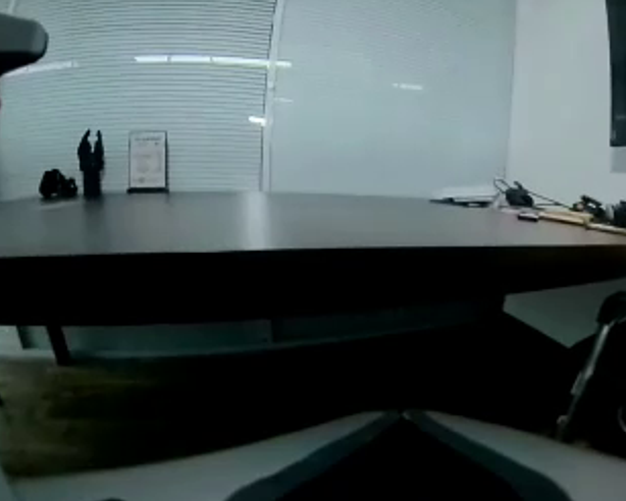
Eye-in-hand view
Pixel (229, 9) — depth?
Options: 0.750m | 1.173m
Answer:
1.173m
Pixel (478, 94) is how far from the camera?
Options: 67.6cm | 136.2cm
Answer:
136.2cm
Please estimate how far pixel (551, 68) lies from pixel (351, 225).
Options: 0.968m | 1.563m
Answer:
1.563m
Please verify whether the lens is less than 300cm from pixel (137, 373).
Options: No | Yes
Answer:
Yes
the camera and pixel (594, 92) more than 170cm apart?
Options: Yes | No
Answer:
No
